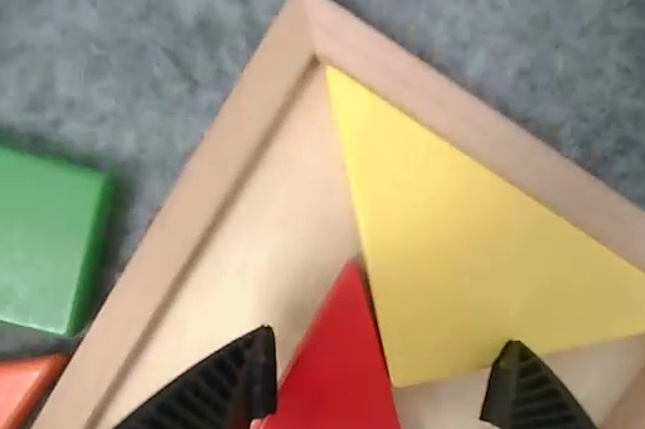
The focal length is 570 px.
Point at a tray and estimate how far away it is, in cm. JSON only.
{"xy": [189, 250], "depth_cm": 12.3}
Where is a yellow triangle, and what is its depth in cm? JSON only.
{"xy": [460, 250], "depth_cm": 12.1}
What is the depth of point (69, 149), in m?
0.124
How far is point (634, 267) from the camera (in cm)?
12.1
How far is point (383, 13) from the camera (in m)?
0.118
